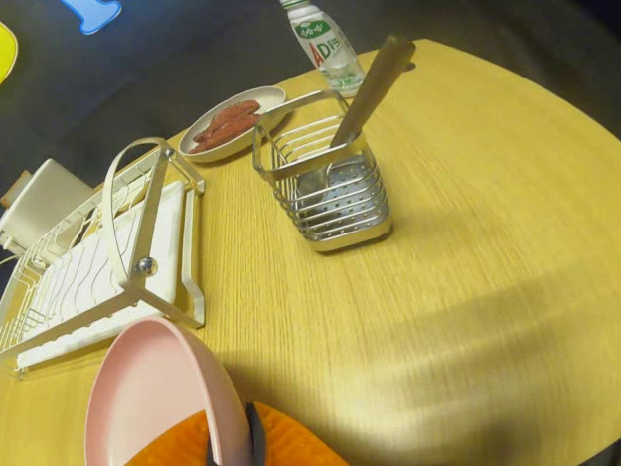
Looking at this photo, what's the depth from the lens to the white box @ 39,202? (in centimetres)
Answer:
About 45.6 centimeters.
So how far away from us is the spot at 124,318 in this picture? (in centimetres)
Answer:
The spot at 124,318 sits about 27.5 centimeters away.
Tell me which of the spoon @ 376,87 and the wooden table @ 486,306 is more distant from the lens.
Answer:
The wooden table is more distant.
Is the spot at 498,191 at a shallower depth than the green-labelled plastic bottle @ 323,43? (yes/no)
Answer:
Yes.
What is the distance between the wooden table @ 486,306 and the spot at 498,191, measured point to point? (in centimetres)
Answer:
Around 11.4 centimeters.
